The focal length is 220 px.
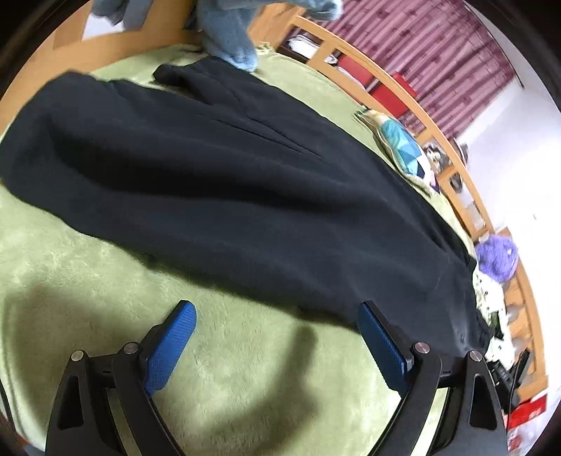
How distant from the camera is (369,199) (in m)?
0.217

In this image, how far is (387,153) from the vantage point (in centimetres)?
56.9

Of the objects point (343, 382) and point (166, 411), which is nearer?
point (166, 411)

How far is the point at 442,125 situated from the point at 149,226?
9.195ft

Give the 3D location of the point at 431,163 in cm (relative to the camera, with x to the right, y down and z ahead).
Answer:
(133.0, -69.5, 141.2)

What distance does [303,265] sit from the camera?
0.145m

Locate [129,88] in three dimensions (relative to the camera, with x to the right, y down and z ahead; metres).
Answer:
(-0.142, -0.149, 0.129)

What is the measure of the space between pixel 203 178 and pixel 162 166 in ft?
0.087

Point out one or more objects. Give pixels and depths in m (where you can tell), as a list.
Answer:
- green blanket [245, 378]: 0.095 m
- wooden bed rail [70, 59]

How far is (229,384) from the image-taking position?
3.51 inches

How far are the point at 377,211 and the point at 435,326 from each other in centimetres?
18.6

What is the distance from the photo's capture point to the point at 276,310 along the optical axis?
0.414 ft

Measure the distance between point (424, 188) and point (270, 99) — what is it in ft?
2.094

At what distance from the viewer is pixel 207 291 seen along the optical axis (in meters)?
0.109

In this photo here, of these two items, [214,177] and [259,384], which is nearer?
[259,384]

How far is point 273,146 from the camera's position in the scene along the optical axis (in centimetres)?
17.8

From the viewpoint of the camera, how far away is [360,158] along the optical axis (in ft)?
1.187
